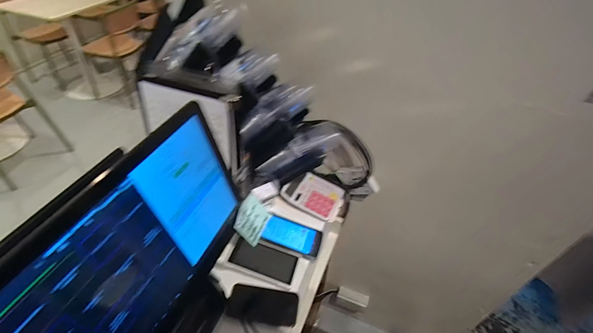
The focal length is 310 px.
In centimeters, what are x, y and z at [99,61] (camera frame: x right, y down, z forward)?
(-154.1, -82.4, 240.0)

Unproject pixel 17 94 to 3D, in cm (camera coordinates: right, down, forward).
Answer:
(-149.2, -38.7, 164.2)

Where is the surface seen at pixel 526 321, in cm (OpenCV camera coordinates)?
(100.8, 68.0, 134.7)

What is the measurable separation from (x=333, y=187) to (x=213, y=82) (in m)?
0.414

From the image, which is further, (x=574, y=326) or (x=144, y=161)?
(x=574, y=326)

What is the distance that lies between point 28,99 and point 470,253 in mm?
2203

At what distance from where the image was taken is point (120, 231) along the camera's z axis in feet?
1.121

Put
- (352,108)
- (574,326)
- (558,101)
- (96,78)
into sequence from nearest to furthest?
(558,101), (352,108), (574,326), (96,78)

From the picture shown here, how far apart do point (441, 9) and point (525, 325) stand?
1.519 metres

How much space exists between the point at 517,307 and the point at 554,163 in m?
1.048

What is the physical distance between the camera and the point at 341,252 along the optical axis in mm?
1106

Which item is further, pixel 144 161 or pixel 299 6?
pixel 299 6

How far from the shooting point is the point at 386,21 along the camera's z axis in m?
0.518

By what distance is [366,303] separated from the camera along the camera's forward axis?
120.0 cm

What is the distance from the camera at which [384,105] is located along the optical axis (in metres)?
0.719

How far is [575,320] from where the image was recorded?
4.230ft

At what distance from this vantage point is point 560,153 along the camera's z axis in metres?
0.666

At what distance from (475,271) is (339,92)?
0.691 m

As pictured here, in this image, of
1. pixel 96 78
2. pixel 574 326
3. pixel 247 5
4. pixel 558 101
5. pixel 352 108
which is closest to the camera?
pixel 558 101

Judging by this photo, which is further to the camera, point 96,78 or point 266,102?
point 96,78

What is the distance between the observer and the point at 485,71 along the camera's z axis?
0.481 m

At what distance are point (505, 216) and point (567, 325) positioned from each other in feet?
3.151

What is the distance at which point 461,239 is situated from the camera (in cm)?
90.7
